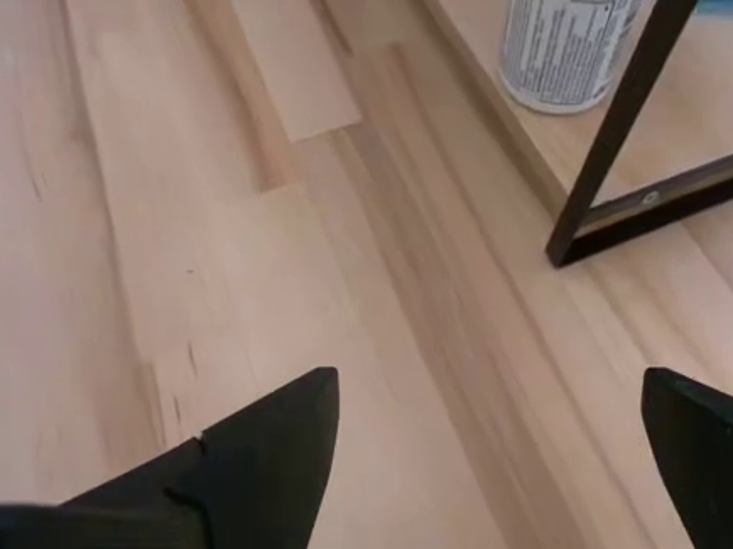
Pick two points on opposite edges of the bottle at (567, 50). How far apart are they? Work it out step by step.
Real size ≈ 4.8 cm
Edges: (502, 50), (620, 50)
Size in pixels = 620 - 502 = 118 px
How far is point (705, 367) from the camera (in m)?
0.237
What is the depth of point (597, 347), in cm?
24.0
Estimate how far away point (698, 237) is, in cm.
26.7
